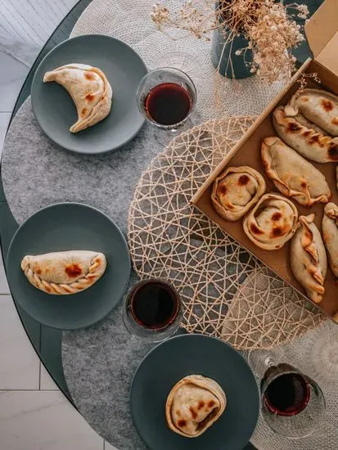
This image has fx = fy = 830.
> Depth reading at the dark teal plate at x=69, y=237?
From the lens, the dark teal plate at x=69, y=237 is about 1.30 m away.
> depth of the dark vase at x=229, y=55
The dark vase at x=229, y=55 appears at a camera distance of 1.28 m.
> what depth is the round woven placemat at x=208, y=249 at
The round woven placemat at x=208, y=249 has a depth from the camera of 1.30 m.
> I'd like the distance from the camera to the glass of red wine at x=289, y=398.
The estimated depth of the glass of red wine at x=289, y=398 from the camera is 1.28 m.
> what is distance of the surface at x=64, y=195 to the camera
From where the picture was taken, the surface at x=64, y=195 is about 1.33 m away.
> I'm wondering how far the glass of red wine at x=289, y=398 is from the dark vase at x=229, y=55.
The distance from the dark vase at x=229, y=55 to the glass of red wine at x=289, y=398 is 0.54 m.
